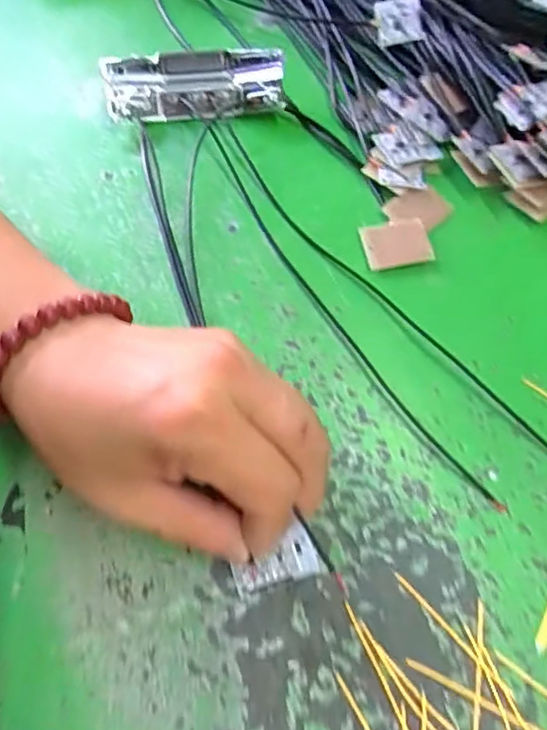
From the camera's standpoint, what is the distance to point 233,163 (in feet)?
0.987

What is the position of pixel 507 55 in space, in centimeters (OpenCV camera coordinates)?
(12.8, -16.9, 30.4)

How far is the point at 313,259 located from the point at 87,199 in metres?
0.125

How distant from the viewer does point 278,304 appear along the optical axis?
263mm

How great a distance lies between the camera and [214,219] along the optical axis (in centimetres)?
28.5

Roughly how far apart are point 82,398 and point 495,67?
0.288 metres

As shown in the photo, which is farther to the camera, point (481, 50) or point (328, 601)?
point (481, 50)

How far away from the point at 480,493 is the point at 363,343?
81 mm

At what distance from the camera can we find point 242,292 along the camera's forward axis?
26.8cm

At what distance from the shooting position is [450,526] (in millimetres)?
219

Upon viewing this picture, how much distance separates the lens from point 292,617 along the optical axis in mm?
206

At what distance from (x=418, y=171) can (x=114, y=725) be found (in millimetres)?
279

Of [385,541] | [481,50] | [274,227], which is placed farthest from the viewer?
[481,50]

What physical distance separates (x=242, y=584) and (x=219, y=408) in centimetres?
8.0

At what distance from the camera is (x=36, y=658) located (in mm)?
202

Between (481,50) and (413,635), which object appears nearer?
(413,635)

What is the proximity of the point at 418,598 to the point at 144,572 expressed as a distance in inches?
4.10

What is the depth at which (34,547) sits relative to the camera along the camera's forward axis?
0.218 m

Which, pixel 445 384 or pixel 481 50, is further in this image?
pixel 481 50

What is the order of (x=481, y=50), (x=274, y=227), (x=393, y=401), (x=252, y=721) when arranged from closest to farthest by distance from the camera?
(x=252, y=721) → (x=393, y=401) → (x=274, y=227) → (x=481, y=50)

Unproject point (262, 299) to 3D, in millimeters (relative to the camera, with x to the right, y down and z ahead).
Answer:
(-5, -31, 265)

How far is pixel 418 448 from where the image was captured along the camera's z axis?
0.232m

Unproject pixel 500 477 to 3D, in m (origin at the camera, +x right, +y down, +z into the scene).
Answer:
(0.093, 0.046, 0.228)
